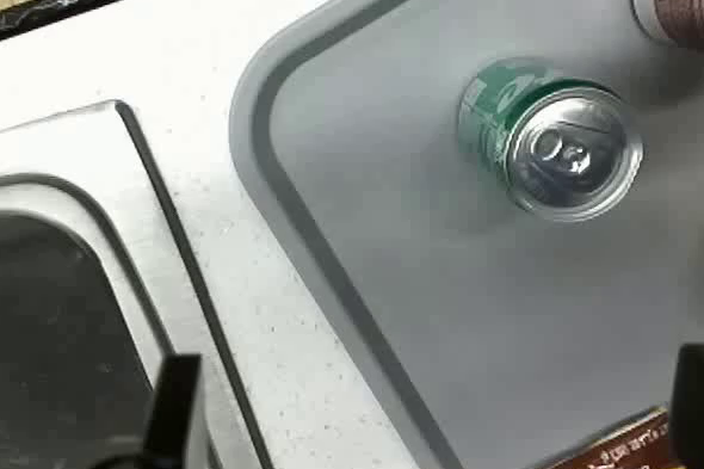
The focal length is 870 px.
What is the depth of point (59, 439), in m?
0.652
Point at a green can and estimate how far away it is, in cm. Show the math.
Pixel: (545, 124)
Opposite edges: (521, 206), (572, 78)
Apparent size = √((572 - 521)² + (206 - 78)²) = 138 px
True size ≈ 5.2 cm
Depth = focal length × true size / apparent size = 870 × 5.2 / 138 = 32.8 cm
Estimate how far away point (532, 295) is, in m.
0.473
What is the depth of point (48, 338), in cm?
62.2
